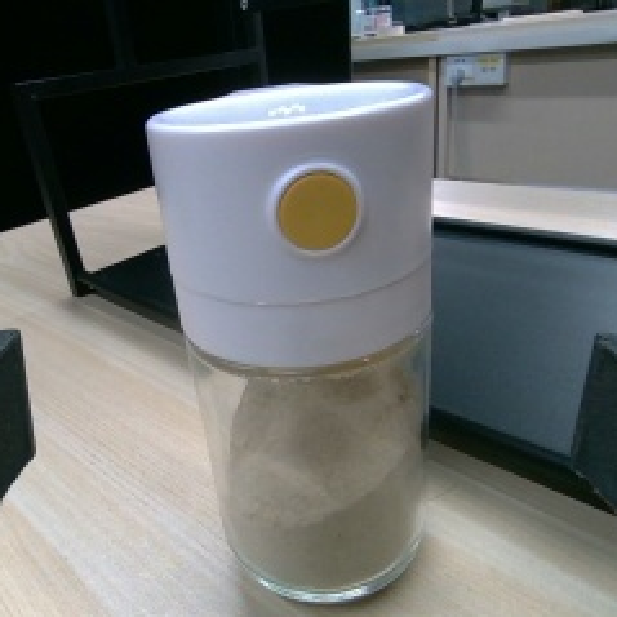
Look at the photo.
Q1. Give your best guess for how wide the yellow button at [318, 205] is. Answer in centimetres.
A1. 1.6 centimetres

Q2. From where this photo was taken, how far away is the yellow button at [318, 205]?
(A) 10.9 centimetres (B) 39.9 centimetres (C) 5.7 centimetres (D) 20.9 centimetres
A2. (A)

